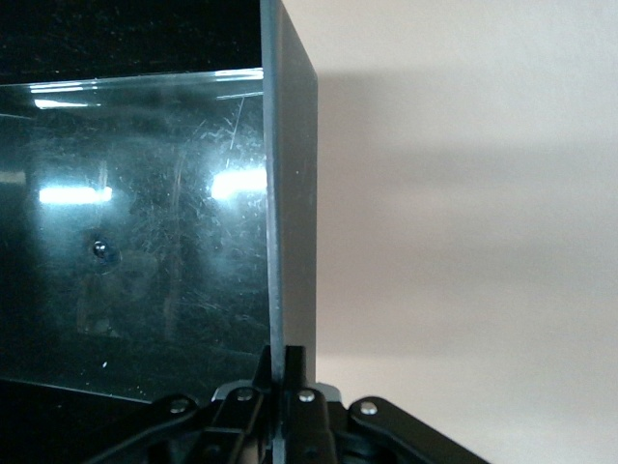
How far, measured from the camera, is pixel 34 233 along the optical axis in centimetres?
26.5

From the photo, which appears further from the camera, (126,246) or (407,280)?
(407,280)

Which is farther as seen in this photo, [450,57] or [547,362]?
[547,362]

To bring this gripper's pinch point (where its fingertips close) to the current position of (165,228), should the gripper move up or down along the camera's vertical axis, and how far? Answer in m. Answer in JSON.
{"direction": "up", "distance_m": 0.063}

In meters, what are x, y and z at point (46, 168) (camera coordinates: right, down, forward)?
(-0.182, -0.045, 0.255)

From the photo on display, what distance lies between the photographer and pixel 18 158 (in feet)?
0.842

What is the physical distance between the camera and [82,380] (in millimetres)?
277

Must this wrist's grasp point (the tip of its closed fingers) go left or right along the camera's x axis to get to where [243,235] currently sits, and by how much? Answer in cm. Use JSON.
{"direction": "left", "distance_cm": 3.2}

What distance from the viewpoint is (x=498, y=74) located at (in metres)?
0.294

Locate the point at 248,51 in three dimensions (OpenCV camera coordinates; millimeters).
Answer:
(-33, -94, 192)

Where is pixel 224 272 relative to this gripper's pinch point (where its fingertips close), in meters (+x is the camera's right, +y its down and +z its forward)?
(-0.046, -0.035, 0.080)

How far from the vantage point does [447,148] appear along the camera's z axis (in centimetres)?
31.3

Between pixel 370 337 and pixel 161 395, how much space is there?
0.198m

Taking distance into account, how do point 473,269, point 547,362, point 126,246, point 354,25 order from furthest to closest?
point 547,362 → point 473,269 → point 354,25 → point 126,246

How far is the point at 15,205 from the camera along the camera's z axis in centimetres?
26.3

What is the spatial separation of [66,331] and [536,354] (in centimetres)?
42.1

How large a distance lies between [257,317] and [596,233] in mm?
307

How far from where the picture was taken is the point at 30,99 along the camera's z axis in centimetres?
24.9

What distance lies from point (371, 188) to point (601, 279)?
0.233 m

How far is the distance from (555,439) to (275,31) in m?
0.491

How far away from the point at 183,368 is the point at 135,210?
11.4cm

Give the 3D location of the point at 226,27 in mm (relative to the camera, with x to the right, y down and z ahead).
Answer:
(-39, -94, 170)

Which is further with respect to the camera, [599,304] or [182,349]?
[599,304]

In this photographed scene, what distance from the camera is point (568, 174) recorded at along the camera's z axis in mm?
316

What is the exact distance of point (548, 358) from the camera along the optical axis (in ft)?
1.221

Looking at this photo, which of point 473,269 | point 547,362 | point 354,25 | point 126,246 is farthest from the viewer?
point 547,362

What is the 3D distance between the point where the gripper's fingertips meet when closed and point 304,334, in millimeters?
24
